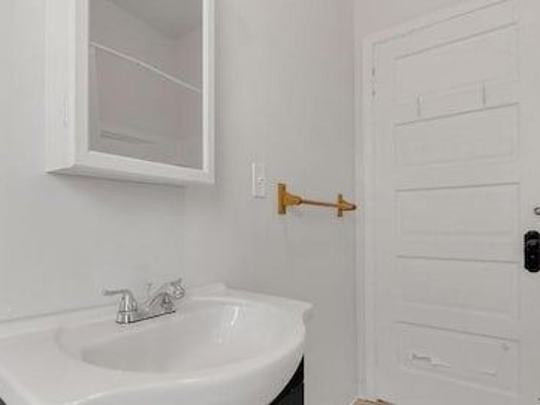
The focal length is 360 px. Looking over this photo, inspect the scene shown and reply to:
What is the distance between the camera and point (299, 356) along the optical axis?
25.2 inches

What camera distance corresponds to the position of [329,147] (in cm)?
183

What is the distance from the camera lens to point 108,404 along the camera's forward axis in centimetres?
40

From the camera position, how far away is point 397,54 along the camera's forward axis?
6.63 feet

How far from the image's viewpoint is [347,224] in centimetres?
198

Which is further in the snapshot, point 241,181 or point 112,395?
point 241,181

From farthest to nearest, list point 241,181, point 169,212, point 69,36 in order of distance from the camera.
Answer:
1. point 241,181
2. point 169,212
3. point 69,36

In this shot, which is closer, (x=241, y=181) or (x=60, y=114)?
(x=60, y=114)

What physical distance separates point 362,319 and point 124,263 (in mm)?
1553

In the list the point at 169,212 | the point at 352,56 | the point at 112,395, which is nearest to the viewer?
the point at 112,395

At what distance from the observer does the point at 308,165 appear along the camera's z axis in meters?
1.63

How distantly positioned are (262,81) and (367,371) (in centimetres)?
162

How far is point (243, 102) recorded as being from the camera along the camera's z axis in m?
1.27

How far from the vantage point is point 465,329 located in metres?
1.79

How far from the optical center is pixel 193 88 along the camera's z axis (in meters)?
0.98

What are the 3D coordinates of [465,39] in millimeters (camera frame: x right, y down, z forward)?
(913, -765, 1859)

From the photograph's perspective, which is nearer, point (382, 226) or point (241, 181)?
point (241, 181)

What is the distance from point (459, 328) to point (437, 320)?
0.32ft

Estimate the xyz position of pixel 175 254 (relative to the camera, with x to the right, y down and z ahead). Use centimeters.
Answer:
(-27, 15, 99)

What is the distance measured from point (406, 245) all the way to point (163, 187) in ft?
4.66

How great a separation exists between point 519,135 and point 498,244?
488 millimetres

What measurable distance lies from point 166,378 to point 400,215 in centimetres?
174

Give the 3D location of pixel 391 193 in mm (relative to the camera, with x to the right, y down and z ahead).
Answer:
(631, -40, 2002)
